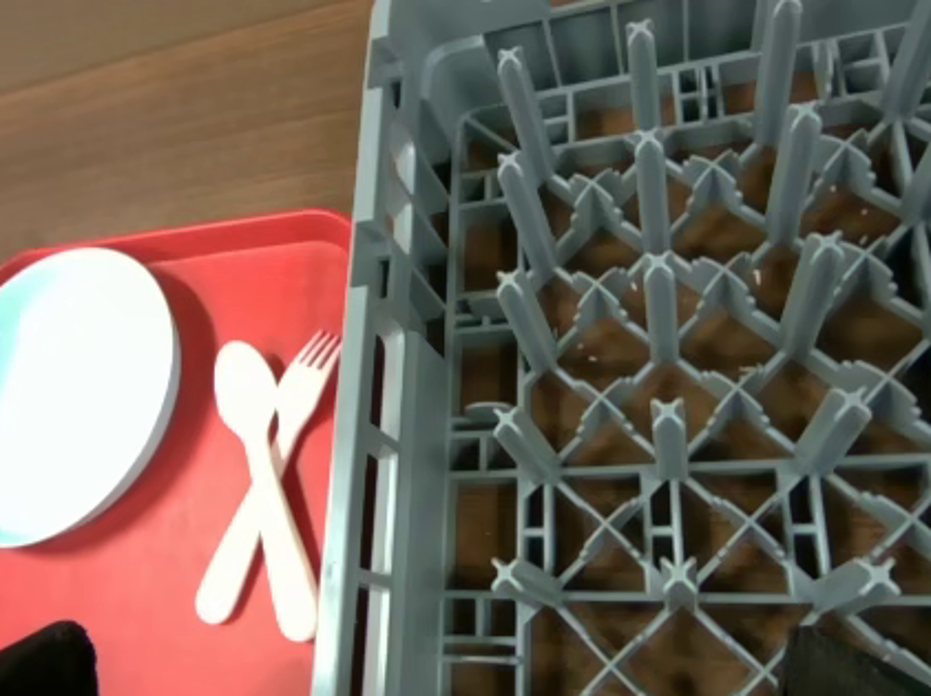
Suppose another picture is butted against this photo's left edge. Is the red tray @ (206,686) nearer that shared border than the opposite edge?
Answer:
Yes
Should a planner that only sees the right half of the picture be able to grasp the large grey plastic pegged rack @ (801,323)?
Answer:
Yes
